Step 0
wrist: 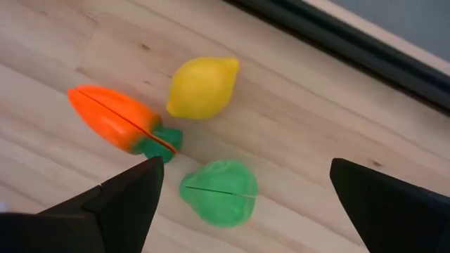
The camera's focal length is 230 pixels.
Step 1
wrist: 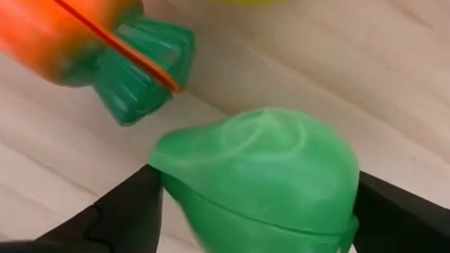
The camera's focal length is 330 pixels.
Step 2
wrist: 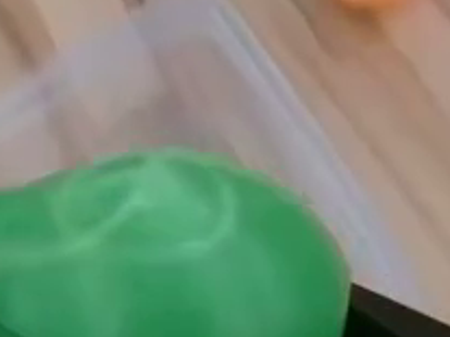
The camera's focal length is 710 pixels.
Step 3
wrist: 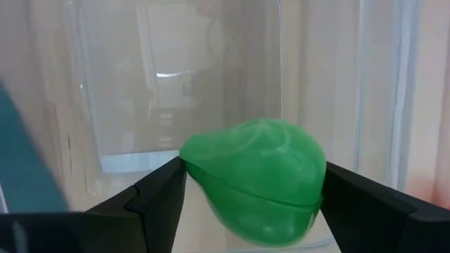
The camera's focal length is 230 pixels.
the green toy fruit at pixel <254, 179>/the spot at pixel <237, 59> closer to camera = the green toy fruit at pixel <254, 179>
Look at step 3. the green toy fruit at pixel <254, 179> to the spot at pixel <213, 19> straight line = 4 inches
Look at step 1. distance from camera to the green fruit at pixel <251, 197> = 3 inches
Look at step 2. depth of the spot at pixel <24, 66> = 15 inches
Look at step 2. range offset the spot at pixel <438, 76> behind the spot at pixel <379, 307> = 9 inches
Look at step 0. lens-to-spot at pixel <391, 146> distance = 8 inches
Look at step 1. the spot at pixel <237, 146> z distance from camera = 3 inches
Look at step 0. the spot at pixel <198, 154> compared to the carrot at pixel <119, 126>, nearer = the carrot at pixel <119, 126>
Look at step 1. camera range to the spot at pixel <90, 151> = 5 inches
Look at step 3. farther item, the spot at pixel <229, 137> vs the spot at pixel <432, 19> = the spot at pixel <432, 19>
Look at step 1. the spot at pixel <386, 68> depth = 5 inches
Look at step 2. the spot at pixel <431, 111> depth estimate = 13 inches
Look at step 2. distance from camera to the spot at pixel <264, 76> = 14 inches
